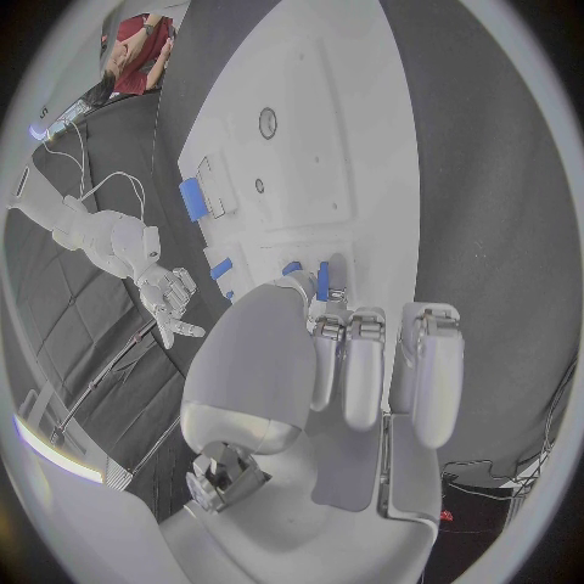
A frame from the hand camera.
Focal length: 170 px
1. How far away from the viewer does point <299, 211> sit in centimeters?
Around 14 cm.
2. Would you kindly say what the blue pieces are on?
A light-coloured panel
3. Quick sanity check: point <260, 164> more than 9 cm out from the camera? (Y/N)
Y
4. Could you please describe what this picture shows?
A wide-angle view shows a pale robotic hand in front of a light-coloured panel with blue pieces on it, with another robotic hand to the left and dark fabric around.
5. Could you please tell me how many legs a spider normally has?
A spider normally has eight legs.
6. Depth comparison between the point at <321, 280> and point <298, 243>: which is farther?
Point <298, 243>, it's more distant.
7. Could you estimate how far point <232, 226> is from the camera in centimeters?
Maybe 24 cm.
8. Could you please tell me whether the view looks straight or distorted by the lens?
Distorted, like a fisheye view
